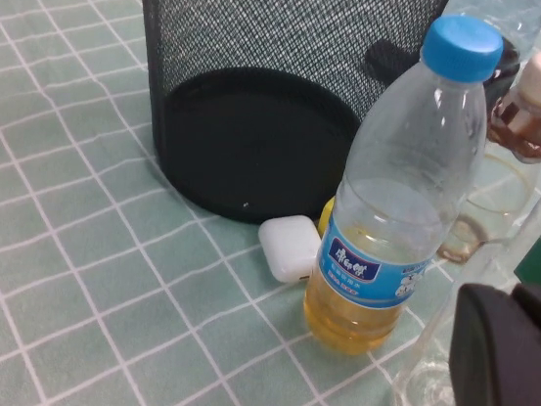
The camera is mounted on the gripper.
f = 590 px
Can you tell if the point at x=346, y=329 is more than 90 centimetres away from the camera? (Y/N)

N.

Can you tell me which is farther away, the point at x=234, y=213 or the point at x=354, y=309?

The point at x=234, y=213.

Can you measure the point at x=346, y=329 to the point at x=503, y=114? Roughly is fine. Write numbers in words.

Seventeen centimetres.

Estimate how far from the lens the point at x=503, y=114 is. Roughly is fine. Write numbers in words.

Thirty-seven centimetres.

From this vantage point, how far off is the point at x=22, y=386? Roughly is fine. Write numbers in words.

Thirty-five centimetres.

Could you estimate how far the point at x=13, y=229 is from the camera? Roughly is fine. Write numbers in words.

Forty-two centimetres.

